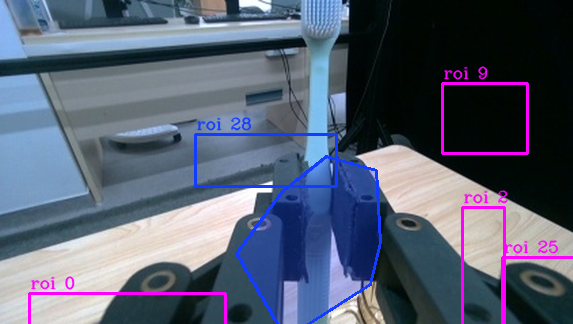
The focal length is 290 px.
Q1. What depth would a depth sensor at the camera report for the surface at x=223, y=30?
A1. The distance between the lens and the surface at x=223, y=30 is 120.3 centimeters.

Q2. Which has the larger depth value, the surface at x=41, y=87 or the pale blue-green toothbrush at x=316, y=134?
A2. When the surface at x=41, y=87 and the pale blue-green toothbrush at x=316, y=134 are compared by camera distance, the farther is the surface at x=41, y=87.

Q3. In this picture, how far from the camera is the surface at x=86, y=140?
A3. From the lens, the surface at x=86, y=140 is about 136.9 centimeters away.

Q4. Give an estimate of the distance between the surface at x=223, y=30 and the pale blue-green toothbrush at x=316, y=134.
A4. The pale blue-green toothbrush at x=316, y=134 lies at a distance from the surface at x=223, y=30 of about 125.0 centimeters.

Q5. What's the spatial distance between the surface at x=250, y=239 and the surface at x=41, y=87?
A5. The segment joining the surface at x=250, y=239 and the surface at x=41, y=87 has a length of 135.9 centimeters.

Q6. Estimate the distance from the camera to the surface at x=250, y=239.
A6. The depth at the surface at x=250, y=239 is 6.6 centimeters.

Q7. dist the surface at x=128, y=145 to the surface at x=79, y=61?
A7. As the crow flies, the surface at x=128, y=145 to the surface at x=79, y=61 is 106.4 centimeters.

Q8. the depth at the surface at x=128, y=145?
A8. From the lens, the surface at x=128, y=145 is about 184.3 centimeters away.

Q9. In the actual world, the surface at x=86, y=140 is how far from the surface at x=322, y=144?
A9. The surface at x=86, y=140 and the surface at x=322, y=144 are 158.7 centimeters apart.

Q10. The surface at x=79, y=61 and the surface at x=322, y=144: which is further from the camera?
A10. When the surface at x=79, y=61 and the surface at x=322, y=144 are compared by camera distance, the farther is the surface at x=79, y=61.

